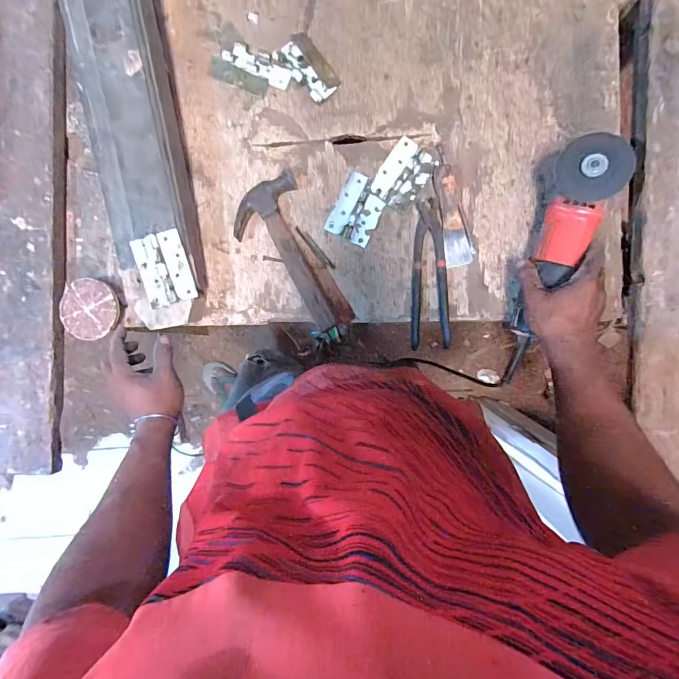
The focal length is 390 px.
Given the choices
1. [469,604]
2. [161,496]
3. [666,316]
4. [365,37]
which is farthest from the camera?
[365,37]

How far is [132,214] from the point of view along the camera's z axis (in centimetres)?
55.0

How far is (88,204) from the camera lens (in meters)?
0.627

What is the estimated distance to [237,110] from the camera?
0.605 metres

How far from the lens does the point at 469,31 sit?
1.899 ft

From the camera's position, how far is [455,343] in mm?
1177

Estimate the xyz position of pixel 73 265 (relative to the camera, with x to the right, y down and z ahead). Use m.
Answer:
(-0.423, -0.118, 0.621)

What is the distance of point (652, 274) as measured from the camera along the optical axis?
0.540m

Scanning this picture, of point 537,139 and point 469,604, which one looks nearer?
point 469,604

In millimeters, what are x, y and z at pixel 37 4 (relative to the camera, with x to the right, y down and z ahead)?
(-458, -508, 593)

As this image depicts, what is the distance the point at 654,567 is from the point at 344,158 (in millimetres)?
586

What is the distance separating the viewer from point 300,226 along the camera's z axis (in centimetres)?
60.0

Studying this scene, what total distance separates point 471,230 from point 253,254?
33.3 centimetres

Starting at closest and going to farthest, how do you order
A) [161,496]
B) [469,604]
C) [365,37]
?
1. [469,604]
2. [161,496]
3. [365,37]

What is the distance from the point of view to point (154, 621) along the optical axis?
195 millimetres

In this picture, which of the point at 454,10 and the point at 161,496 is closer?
the point at 161,496

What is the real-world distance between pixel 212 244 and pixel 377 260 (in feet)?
0.846

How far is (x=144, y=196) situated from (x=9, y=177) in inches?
9.34

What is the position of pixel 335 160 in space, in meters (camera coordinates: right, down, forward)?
(-0.006, -0.273, 0.598)

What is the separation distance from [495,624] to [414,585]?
3.4 cm

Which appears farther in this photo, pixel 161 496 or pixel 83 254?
pixel 83 254

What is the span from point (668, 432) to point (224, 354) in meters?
1.136

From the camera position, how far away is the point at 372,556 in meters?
0.183
